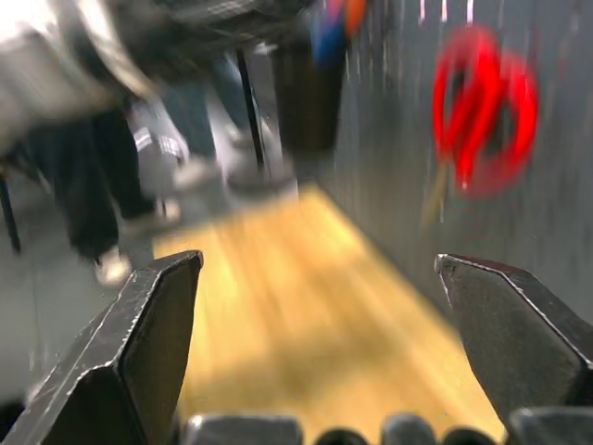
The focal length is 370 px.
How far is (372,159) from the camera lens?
1.449 feet

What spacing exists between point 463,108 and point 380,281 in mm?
253

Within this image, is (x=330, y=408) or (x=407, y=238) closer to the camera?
(x=330, y=408)

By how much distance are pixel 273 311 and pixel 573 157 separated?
1.063 ft

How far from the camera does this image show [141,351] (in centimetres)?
6.4

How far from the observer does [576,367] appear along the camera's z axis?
5.9 cm

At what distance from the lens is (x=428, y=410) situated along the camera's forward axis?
32.6 cm

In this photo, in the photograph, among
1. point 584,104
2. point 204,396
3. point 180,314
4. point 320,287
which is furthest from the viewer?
point 320,287

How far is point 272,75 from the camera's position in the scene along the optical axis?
13.36 inches

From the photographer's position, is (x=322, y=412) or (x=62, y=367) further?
(x=322, y=412)

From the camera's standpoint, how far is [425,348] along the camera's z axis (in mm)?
376

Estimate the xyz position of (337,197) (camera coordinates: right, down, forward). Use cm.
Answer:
(7.2, -4.0, 58.0)

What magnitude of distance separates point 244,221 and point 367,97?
0.278 meters

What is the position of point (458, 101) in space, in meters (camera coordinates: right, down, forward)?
(0.123, -0.089, 0.268)

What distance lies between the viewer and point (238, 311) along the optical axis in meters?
0.442

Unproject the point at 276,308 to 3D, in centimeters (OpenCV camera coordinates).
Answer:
(-1.9, 10.4, 43.9)

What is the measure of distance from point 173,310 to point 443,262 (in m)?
0.074

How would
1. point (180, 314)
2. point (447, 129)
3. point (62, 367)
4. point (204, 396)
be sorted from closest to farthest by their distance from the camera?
1. point (62, 367)
2. point (180, 314)
3. point (447, 129)
4. point (204, 396)

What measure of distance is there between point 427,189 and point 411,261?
4.21 inches

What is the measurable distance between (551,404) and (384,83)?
13.95 inches

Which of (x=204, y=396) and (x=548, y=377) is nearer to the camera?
(x=548, y=377)

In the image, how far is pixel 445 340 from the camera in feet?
1.247

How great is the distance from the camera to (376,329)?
400 mm
